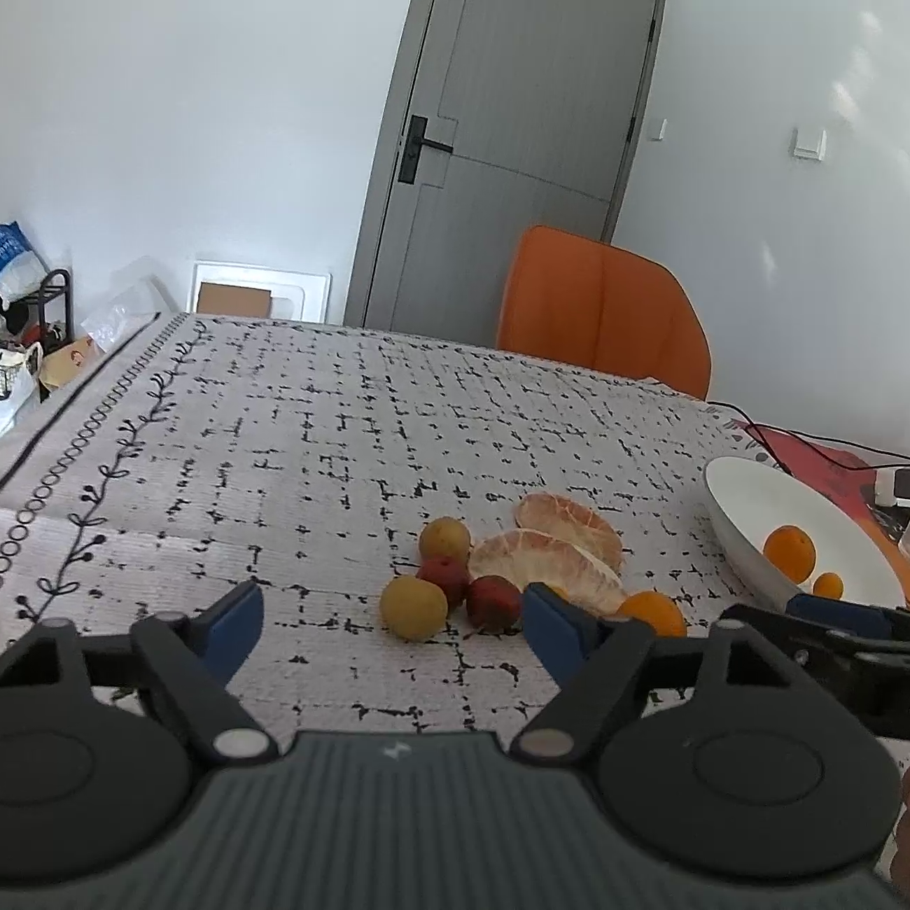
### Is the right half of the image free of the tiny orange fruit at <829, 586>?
no

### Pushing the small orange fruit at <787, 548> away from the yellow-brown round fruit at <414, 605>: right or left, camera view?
right

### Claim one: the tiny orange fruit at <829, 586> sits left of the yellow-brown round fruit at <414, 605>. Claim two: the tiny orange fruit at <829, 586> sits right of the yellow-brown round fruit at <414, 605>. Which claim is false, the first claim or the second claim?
the first claim

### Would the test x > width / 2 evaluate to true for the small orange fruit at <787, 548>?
yes

